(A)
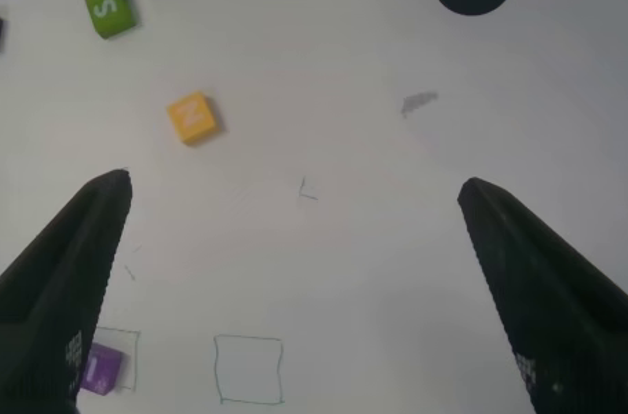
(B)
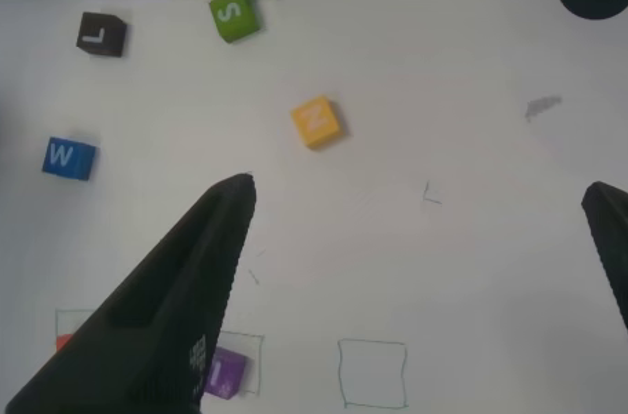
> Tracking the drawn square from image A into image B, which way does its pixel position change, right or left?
right
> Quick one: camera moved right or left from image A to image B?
left
